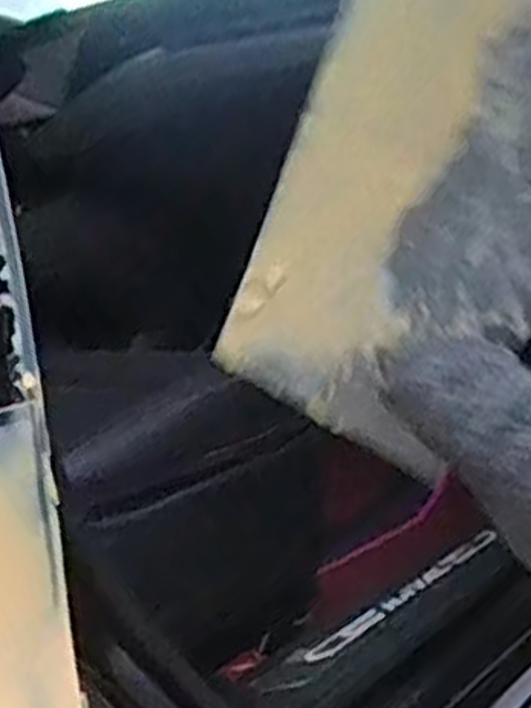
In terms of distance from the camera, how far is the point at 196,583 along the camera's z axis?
110.7 centimetres

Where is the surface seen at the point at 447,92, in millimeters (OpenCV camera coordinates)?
(43, -60, 244)

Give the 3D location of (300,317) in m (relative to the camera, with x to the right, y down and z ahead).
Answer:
(0.010, -0.010, 0.281)

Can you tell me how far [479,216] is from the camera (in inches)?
9.90

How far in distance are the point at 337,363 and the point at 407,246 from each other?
3.9cm

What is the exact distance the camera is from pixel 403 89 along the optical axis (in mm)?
247

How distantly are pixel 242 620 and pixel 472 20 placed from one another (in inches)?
36.92

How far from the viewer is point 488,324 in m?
0.261

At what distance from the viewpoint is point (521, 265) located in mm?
251

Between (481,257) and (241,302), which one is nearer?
(481,257)

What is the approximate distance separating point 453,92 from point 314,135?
0.037 m

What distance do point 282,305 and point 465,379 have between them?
0.064 m

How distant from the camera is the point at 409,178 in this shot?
255mm

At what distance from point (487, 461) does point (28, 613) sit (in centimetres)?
20.9

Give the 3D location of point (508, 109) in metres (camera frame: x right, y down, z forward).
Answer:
(0.057, -0.056, 0.240)

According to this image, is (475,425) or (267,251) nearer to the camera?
(475,425)

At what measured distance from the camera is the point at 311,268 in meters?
0.275

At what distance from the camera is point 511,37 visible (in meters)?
0.233

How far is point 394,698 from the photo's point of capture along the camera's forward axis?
2.685ft

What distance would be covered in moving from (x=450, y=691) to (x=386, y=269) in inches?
25.54

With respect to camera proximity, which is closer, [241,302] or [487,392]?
[487,392]
